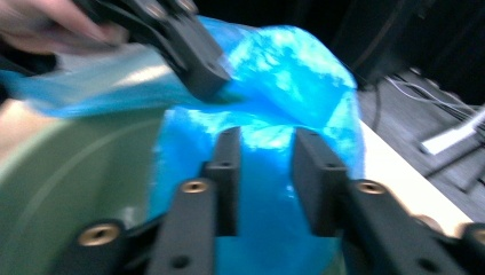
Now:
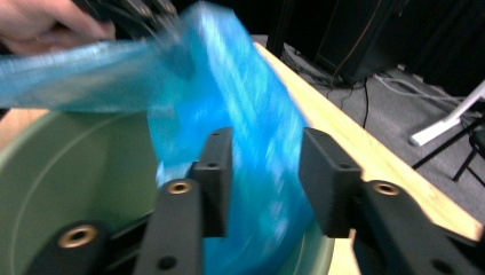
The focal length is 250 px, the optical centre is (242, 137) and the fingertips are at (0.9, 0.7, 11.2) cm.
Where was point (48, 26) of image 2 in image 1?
[44, 22]
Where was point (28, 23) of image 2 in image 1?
[22, 18]
